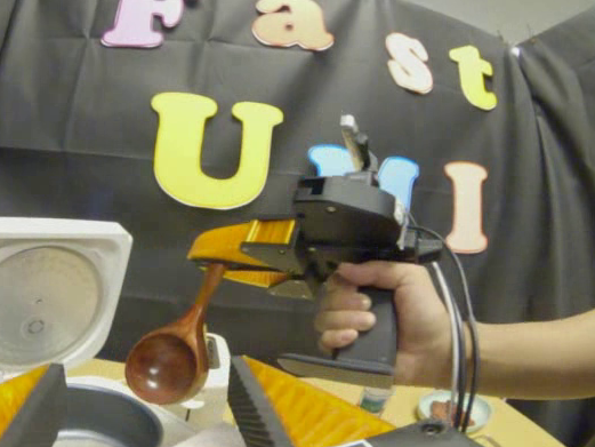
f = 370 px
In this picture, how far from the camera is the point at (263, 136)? ~37.8 in
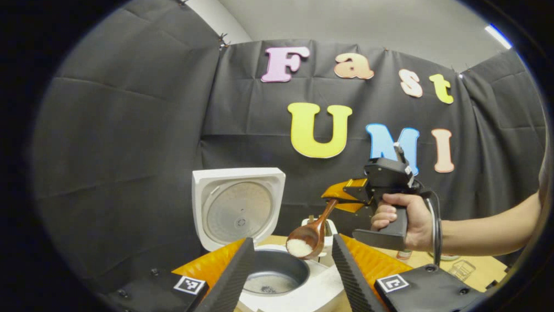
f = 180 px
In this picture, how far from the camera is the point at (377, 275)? ~2.6 in
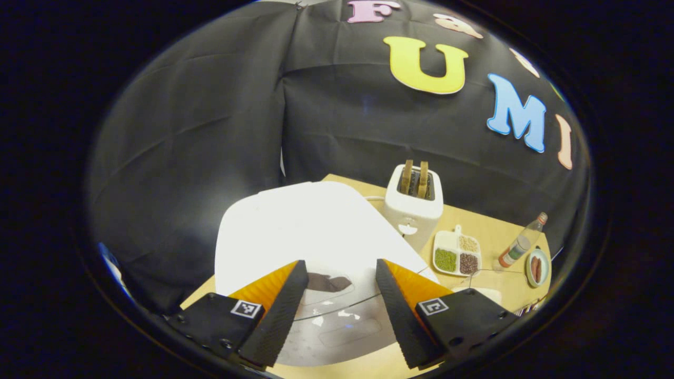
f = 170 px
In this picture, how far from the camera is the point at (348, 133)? ~28.2 in
